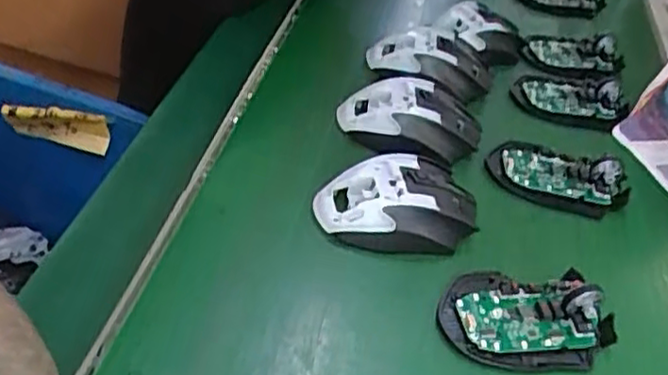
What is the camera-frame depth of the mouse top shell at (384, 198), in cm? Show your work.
Edge pixels: (312, 201), (476, 205)
Actual span across the view ≈ 11.4 cm
Apparent span = √((476 − 312)² + (205 − 201)²) = 164 px
Focal length ≈ 690 px
Distance from the camera = focal length × actual span / apparent span = 690 × 11.4 / 164 = 48.0 cm
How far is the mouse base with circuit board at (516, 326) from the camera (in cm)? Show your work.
Edge pixels: (436, 323), (614, 316)
Actual span across the view ≈ 11.4 cm
Apparent span = √((614 − 436)² + (323 − 316)²) = 178 px
Distance from the camera = focal length × actual span / apparent span = 690 × 11.4 / 178 = 44.2 cm
